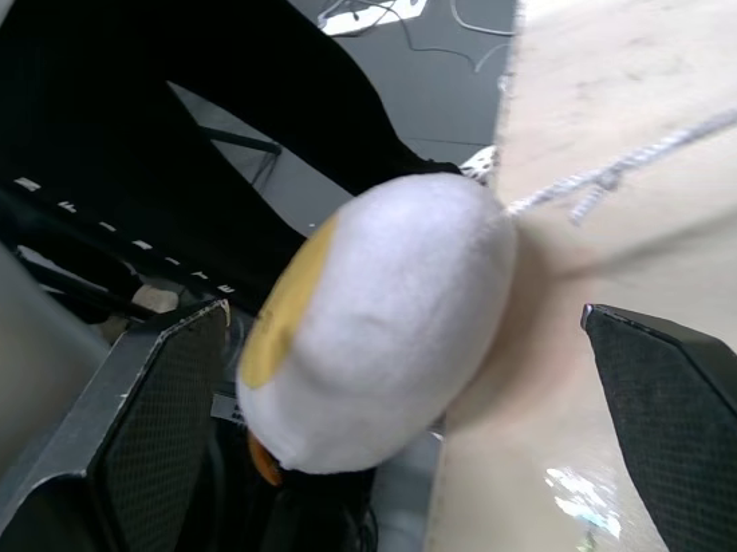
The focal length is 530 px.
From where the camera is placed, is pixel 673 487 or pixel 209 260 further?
pixel 209 260

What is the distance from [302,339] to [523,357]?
50 mm

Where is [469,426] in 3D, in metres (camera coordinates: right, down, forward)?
(0.023, 0.034, 0.120)

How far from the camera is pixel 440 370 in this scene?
105 millimetres

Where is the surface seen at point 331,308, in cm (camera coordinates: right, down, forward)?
(-0.8, 0.7, 11.1)

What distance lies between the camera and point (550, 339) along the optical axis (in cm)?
11.9

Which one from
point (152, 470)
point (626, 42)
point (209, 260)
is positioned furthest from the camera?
point (209, 260)

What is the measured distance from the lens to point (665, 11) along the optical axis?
0.478 ft

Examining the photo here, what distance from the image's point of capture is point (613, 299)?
116 mm

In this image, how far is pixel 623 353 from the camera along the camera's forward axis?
0.291 ft

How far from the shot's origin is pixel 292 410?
4.52 inches

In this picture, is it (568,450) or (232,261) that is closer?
(568,450)

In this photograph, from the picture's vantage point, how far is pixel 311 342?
0.112m

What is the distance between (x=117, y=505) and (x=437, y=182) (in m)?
0.088

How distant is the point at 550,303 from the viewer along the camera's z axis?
12.2cm

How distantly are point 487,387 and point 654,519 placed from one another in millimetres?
46

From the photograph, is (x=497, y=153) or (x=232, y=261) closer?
(x=497, y=153)

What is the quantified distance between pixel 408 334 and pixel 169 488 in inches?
1.97

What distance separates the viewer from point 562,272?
0.124m

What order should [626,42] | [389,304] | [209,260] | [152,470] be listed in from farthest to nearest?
[209,260]
[626,42]
[389,304]
[152,470]

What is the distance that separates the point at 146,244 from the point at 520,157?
45.8 cm

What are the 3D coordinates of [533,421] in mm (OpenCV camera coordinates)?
(35, 31, 112)

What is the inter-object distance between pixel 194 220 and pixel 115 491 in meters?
0.506
